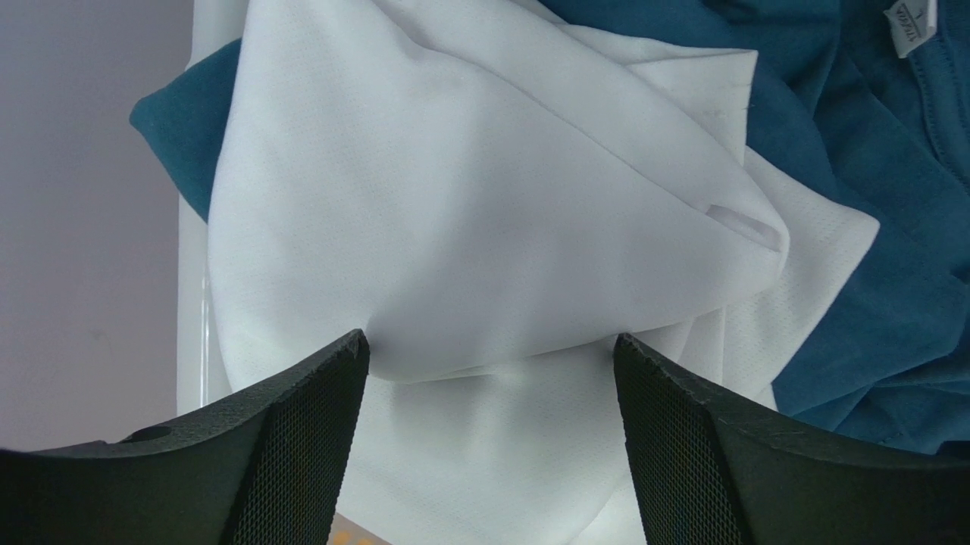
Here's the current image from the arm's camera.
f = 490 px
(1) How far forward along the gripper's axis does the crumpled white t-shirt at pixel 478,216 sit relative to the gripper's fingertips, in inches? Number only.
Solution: 0.8
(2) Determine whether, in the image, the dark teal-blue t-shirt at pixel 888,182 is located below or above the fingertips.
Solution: above
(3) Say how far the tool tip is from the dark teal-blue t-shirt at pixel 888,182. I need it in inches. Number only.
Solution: 5.2
